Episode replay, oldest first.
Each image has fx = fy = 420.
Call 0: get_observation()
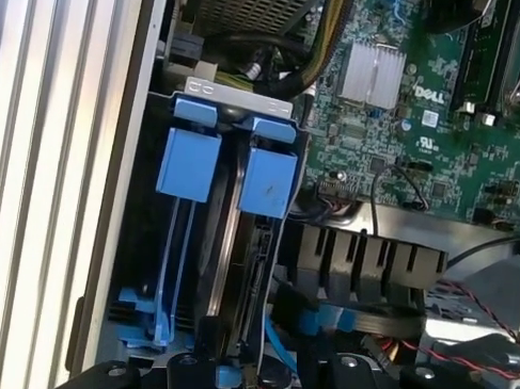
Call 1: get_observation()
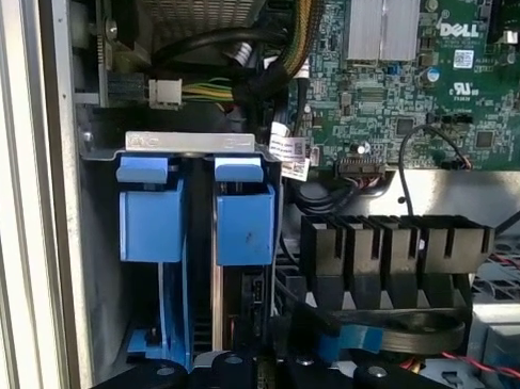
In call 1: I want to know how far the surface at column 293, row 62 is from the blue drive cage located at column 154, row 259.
11.8cm
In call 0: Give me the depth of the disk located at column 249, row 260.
18.3cm
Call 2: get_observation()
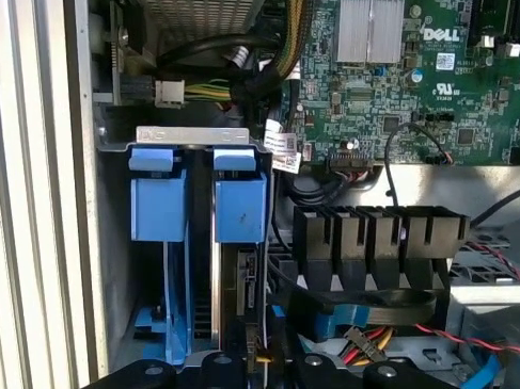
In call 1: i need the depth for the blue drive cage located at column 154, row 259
15.0cm
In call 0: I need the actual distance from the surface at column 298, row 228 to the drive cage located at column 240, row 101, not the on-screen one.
10.8cm
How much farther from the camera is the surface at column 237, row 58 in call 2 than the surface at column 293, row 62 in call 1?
8.9cm
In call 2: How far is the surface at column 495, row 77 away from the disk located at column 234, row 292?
26.0cm
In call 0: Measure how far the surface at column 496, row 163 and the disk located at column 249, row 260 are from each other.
27.7cm
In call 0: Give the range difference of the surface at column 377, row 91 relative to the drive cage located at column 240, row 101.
15.3cm
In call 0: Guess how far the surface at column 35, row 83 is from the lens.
29.3cm
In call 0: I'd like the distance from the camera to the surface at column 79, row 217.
31.0cm
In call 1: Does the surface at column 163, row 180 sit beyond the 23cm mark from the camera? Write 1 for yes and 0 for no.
0
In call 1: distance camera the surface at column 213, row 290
16.5cm
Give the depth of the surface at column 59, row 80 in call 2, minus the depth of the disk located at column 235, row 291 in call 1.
13.8cm
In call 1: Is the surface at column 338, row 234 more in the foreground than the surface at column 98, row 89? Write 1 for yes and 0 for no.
0
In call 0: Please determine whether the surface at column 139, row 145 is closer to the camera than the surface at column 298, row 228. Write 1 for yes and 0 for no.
1
